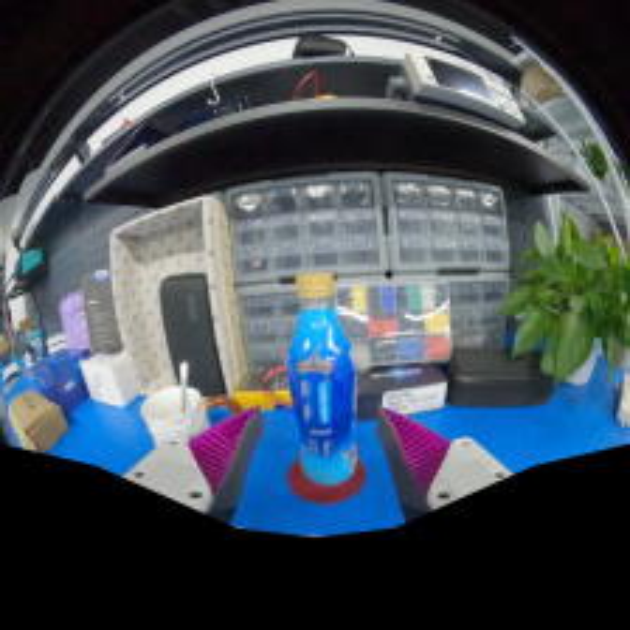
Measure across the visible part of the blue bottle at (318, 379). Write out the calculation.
True size ≈ 5.2 cm
Endpoints: (292, 384), (356, 374)
Size in pixels = √((356 − 292)² + (384 − 374)²) = 65 px
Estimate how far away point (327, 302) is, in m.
0.193
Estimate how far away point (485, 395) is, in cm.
28.9
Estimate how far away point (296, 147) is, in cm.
37.5
